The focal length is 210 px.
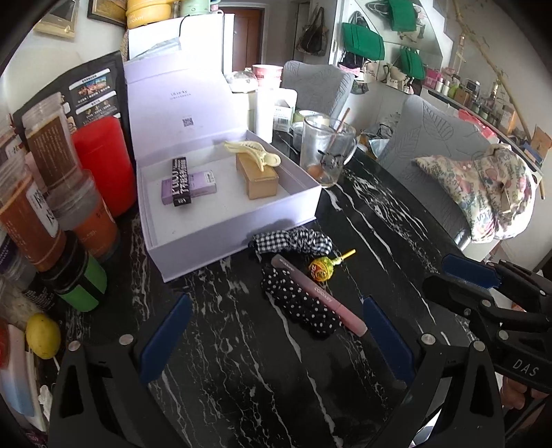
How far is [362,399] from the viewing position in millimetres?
147

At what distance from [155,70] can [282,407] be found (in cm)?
61.1

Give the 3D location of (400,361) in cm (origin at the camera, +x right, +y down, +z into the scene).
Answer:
(5.0, 5.1, 6.2)

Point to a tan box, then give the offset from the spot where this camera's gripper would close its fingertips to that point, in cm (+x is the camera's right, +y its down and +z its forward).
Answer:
(257, 177), offset (-2.5, -11.5, 16.6)

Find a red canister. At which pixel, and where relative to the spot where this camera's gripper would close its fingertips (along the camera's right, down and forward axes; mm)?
(103, 161), offset (-239, -134, 80)

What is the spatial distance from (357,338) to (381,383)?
2.36 inches

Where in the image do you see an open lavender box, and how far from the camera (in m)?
(220,237), 0.226 m

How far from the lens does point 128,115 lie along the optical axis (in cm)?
29.8

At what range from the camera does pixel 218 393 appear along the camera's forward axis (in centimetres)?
14.8

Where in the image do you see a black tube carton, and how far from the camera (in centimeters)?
[179,181], 28.7 centimeters

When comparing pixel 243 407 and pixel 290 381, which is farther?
pixel 290 381

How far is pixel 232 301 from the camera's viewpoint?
0.215m

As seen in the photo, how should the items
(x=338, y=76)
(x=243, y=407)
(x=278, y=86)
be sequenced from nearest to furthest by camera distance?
(x=243, y=407), (x=278, y=86), (x=338, y=76)

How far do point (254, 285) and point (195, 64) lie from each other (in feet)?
1.633

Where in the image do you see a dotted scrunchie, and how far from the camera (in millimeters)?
(300, 303), 202 millimeters

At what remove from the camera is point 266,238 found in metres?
0.243

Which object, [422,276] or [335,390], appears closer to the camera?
[335,390]

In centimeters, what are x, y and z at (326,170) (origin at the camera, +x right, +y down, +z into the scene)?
(8.3, -10.2, 32.7)

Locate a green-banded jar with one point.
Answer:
(80,286)

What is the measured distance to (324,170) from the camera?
32.9 cm

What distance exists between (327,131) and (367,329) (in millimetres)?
265

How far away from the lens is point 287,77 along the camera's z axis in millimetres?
775

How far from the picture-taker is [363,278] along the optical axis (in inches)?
9.60
